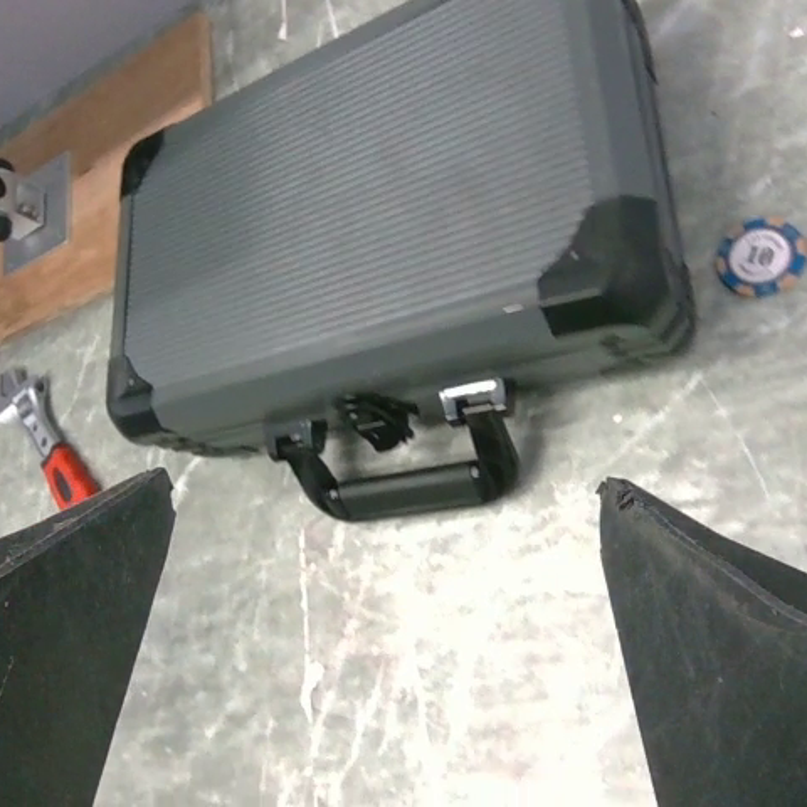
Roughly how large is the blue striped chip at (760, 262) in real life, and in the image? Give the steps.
Real size ≈ 4.0 cm
Edge pixels: (760, 219), (760, 296)
Apparent size = 296 − 219 = 77 px
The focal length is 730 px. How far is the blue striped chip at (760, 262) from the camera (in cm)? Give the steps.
Distance from the camera = focal length × real size / apparent size = 730 × 4.0 / 77 = 37.9 cm
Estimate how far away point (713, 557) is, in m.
0.098
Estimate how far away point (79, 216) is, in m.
0.658
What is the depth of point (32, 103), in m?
0.776
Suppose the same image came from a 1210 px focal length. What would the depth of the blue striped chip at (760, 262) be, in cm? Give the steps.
Distance from the camera = focal length × real size / apparent size = 1210 × 4.0 / 77 = 62.9 cm
